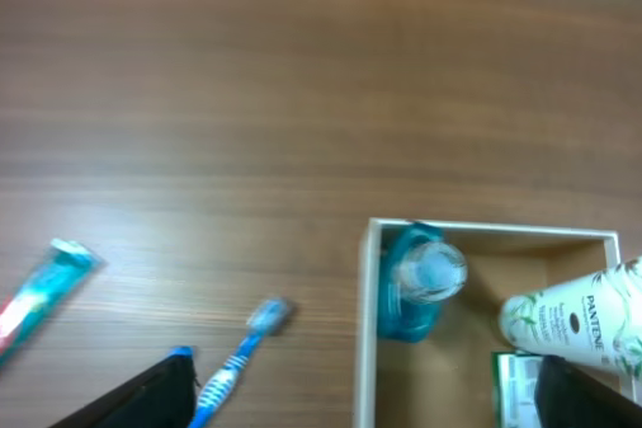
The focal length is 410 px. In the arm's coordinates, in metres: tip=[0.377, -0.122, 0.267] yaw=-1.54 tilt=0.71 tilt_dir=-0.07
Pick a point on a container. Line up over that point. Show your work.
Container: at (423, 389)
Where the gripper would land: (339, 346)
Error right in the image ~ 0.075 m
Error up in the image ~ -0.036 m
Image right, in the arm's axes = (cos(yaw), sin(yaw)) = (cos(-1.54), sin(-1.54)) = (0.031, -1.000)
Image up, in the arm's axes = (-sin(yaw), cos(yaw)) = (1.000, 0.031)
Move = error right * image right + error up * image up = 0.075 * (0.031, -1.000) + (-0.036) * (1.000, 0.031) = (-0.034, -0.076) m
New position = tip + move = (0.377, -0.122) + (-0.034, -0.076) = (0.343, -0.198) m
Length of the move = sqrt((-0.034)**2 + (-0.076)**2) = 0.083 m
Lined up to begin with (within 0.02 m)? 0.083 >= 0.02, so no
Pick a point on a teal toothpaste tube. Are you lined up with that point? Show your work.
Teal toothpaste tube: at (70, 262)
Where the gripper would land: (339, 346)
Error right in the image ~ -0.240 m
Error up in the image ~ 0.069 m
Image right, in the arm's axes = (cos(yaw), sin(yaw)) = (cos(-1.54), sin(-1.54)) = (0.031, -1.000)
Image up, in the arm's axes = (-sin(yaw), cos(yaw)) = (1.000, 0.031)
Move = error right * image right + error up * image up = -0.240 * (0.031, -1.000) + 0.069 * (1.000, 0.031) = (0.062, 0.242) m
New position = tip + move = (0.377, -0.122) + (0.062, 0.242) = (0.439, 0.120) m
Length of the move = sqrt(0.062**2 + 0.242**2) = 0.250 m
Lined up (within 0.02 m)? 0.250 >= 0.02, so no
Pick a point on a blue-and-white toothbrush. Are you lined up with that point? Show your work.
Blue-and-white toothbrush: at (268, 318)
Where the gripper would land: (339, 346)
Error right in the image ~ -0.062 m
Error up in the image ~ 0.023 m
Image right, in the arm's axes = (cos(yaw), sin(yaw)) = (cos(-1.54), sin(-1.54)) = (0.031, -1.000)
Image up, in the arm's axes = (-sin(yaw), cos(yaw)) = (1.000, 0.031)
Move = error right * image right + error up * image up = -0.062 * (0.031, -1.000) + 0.023 * (1.000, 0.031) = (0.021, 0.063) m
New position = tip + move = (0.377, -0.122) + (0.021, 0.063) = (0.398, -0.059) m
Length of the move = sqrt(0.021**2 + 0.063**2) = 0.066 m
Lined up (within 0.02 m)? 0.066 >= 0.02, so no
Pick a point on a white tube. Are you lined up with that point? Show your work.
White tube: at (635, 319)
Where the gripper would land: (339, 346)
Error right in the image ~ 0.153 m
Error up in the image ~ 0.018 m
Image right, in the arm's axes = (cos(yaw), sin(yaw)) = (cos(-1.54), sin(-1.54)) = (0.031, -1.000)
Image up, in the arm's axes = (-sin(yaw), cos(yaw)) = (1.000, 0.031)
Move = error right * image right + error up * image up = 0.153 * (0.031, -1.000) + 0.018 * (1.000, 0.031) = (0.023, -0.152) m
New position = tip + move = (0.377, -0.122) + (0.023, -0.152) = (0.400, -0.274) m
Length of the move = sqrt(0.023**2 + (-0.152)**2) = 0.154 m
Lined up (within 0.02 m)? 0.154 >= 0.02, so no
